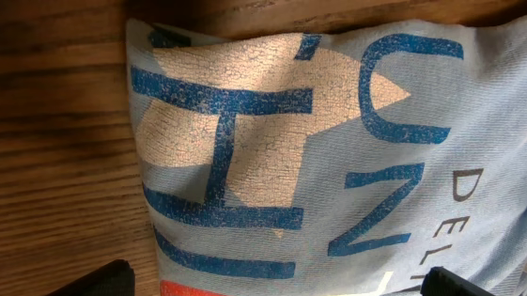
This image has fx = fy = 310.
Determine how far the end effector tips are from the cloth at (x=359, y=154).
1: 0.074 metres
2: 0.195 metres
3: 0.046 metres
4: 0.120 metres
-> 3: 0.046 metres
